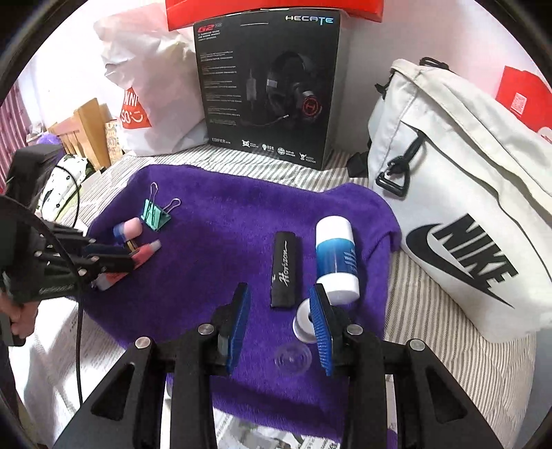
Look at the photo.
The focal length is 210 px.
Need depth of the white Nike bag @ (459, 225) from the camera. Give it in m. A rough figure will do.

Estimated at 0.14m.

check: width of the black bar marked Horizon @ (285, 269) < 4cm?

yes

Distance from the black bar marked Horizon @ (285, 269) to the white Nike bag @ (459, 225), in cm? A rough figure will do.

Looks like 17cm.

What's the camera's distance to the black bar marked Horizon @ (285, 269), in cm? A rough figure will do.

The camera is 19cm from the black bar marked Horizon @ (285, 269).

